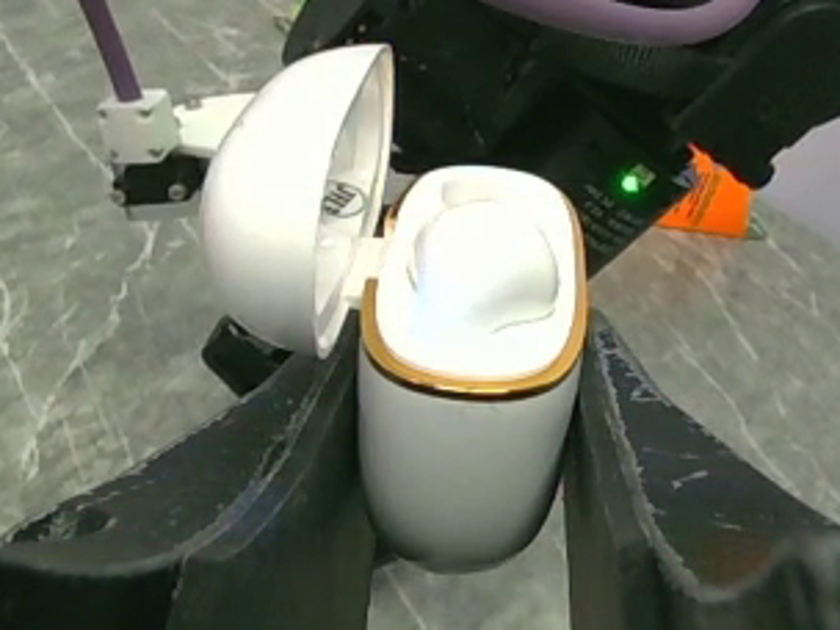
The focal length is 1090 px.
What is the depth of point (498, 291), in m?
0.117
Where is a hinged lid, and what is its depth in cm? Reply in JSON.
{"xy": [297, 172], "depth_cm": 13.0}
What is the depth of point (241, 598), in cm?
7.1
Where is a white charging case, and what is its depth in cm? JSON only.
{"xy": [462, 421], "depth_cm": 11.0}
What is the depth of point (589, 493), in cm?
9.8
